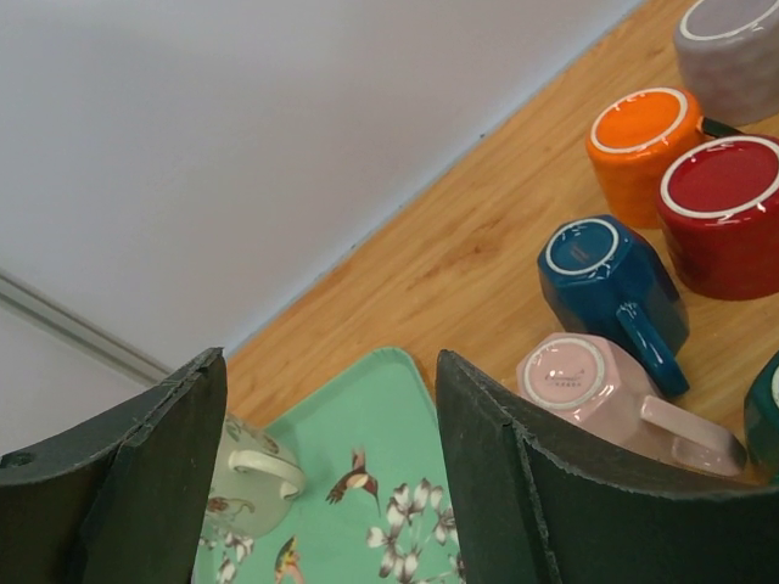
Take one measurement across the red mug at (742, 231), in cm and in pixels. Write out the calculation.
Physical span ≈ 11.3 cm
Endpoints: (720, 139), (759, 296)
Span in pixels = sqrt((759 - 720)^2 + (296 - 139)^2) = 162 px
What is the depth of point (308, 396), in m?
0.615
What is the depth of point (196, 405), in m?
0.115
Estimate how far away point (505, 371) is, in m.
0.466
